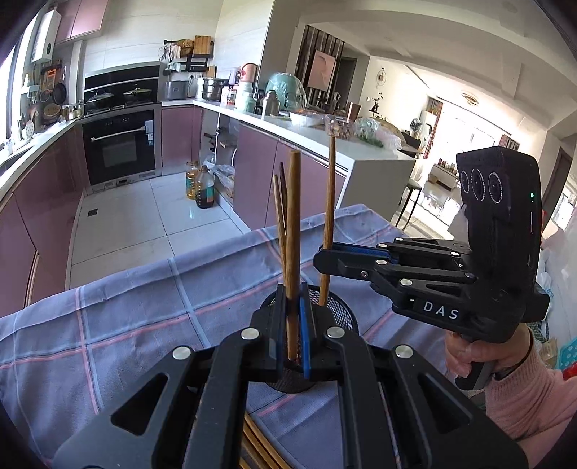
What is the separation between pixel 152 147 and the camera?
1794 mm

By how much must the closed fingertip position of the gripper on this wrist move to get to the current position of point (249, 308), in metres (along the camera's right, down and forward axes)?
(-0.055, 0.067, 0.158)

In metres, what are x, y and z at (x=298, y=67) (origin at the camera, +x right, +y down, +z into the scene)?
(0.129, -2.640, 2.810)

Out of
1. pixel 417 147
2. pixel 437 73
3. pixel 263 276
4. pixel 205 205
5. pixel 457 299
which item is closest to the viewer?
pixel 457 299

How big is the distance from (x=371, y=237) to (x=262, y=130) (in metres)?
0.844

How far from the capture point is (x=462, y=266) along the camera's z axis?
12.8 cm

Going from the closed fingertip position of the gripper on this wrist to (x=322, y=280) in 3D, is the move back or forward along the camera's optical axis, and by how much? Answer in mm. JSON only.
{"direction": "forward", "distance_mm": 47}

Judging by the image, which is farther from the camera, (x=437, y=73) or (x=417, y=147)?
(x=437, y=73)

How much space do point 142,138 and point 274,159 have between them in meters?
1.611

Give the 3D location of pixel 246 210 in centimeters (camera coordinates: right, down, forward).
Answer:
(-28.8, -14.7, 142.5)

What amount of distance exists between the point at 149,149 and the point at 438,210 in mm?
4523

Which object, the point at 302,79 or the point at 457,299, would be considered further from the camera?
the point at 302,79

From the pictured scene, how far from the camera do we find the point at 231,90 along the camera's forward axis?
4.892ft

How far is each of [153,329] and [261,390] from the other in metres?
0.153

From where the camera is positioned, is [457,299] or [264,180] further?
[264,180]

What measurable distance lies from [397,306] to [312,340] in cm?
5.8

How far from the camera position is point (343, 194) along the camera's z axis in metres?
0.748

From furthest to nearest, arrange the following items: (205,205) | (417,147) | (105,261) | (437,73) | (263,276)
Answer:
(437,73) → (417,147) → (205,205) → (105,261) → (263,276)

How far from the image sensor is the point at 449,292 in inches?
4.12

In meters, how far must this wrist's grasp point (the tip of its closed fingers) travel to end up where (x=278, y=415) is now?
0.169

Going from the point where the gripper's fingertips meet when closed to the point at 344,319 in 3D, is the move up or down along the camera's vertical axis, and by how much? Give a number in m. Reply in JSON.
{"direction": "down", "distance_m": 0.047}

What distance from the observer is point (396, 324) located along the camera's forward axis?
29.8 cm

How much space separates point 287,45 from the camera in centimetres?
134.3

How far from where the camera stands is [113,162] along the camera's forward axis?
1.587m

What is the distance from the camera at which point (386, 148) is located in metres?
1.042

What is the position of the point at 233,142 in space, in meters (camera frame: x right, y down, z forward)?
(-0.413, -0.655, 1.477)

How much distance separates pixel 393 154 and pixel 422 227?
2.226 meters
